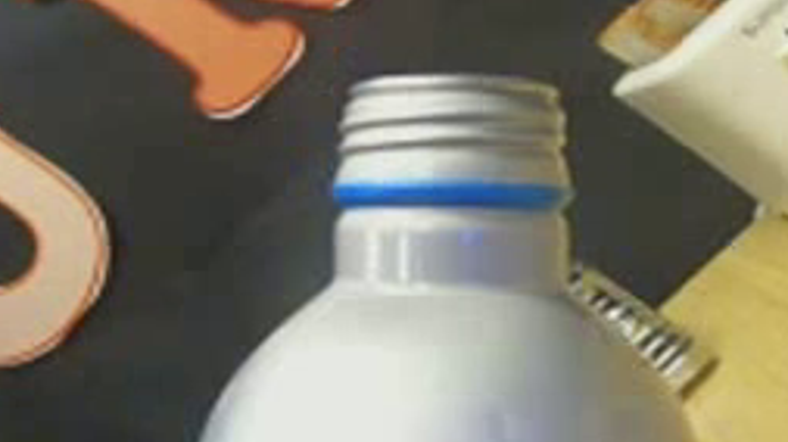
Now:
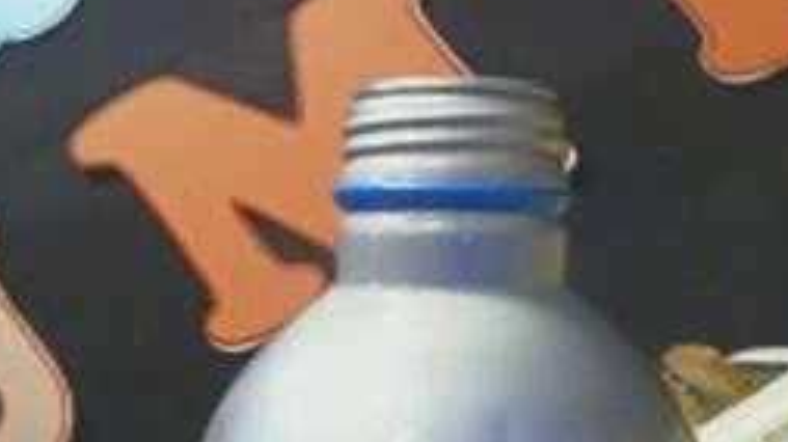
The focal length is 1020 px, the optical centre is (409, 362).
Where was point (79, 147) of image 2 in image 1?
out of view
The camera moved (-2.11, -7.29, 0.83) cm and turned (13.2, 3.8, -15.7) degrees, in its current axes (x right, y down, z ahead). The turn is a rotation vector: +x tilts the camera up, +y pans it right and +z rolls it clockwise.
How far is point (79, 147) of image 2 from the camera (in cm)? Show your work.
Match in image 1: out of view, so can't triangulate
Depth by eye ≈ 96.2 cm
